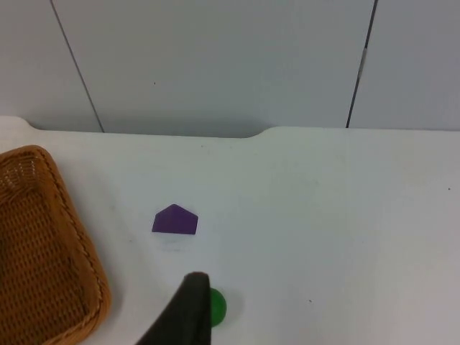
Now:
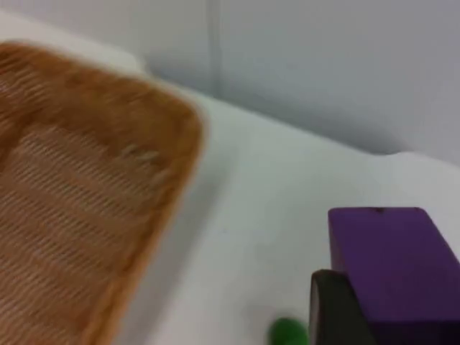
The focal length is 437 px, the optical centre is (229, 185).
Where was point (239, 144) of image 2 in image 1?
[130, 164]
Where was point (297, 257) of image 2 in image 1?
[203, 238]
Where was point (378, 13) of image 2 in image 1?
[197, 20]
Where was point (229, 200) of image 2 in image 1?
[133, 212]
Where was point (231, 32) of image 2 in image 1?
[89, 71]
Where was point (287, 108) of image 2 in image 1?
[164, 123]
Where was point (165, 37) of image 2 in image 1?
[35, 93]
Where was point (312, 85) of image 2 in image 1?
[175, 96]
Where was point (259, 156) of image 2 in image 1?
[150, 168]
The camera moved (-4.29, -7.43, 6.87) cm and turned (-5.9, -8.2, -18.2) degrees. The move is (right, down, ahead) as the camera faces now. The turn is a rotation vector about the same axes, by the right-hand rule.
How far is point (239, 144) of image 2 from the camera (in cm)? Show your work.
In image 1: (130, 164)
Lens distortion: small
With the camera's turn undone = (130, 164) rotated by (5.9, 8.2, 18.2) degrees = (211, 100)
Shift in y = 100 - 144 = -44 px
Pixels from centre = 100 - 185 = -85 px
Depth = (focal length × move down - pixels from centre × move ahead) / shift = (437 × (-7.43) - (-85) × 6.87) / (-44) = (-3246.91 - (-583.95)) / (-44) = -2662.96 / (-44) = 60.5 cm
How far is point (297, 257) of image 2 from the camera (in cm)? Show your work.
In image 1: (203, 238)
Lens distortion: small
With the camera's turn undone = (203, 238) rotated by (5.9, 8.2, 18.2) degrees = (257, 193)
Shift in y = 193 - 257 = -64 px
Pixels from centre = 193 - 185 = 8 px
Depth = (focal length × move down - pixels from centre × move ahead) / shift = (437 × (-7.43) - 8 × 6.87) / (-64) = (-3246.91 - 54.96) / (-64) = -3301.87 / (-64) = 51.6 cm
